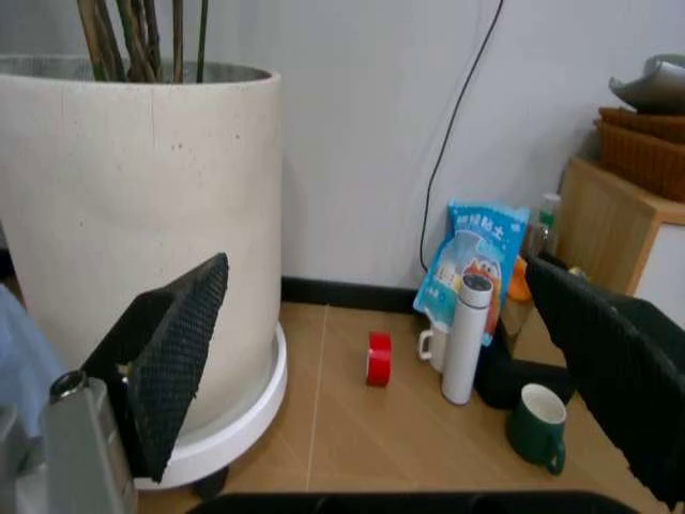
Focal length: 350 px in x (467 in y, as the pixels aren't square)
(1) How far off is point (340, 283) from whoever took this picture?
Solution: 101.7 cm.
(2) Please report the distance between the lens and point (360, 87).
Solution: 85.5 cm.
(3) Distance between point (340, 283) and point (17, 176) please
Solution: 74.1 cm.
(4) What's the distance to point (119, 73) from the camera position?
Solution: 45.3 cm.
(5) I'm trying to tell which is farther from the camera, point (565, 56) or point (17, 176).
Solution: Point (565, 56).
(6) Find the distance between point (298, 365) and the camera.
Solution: 84.5 cm.
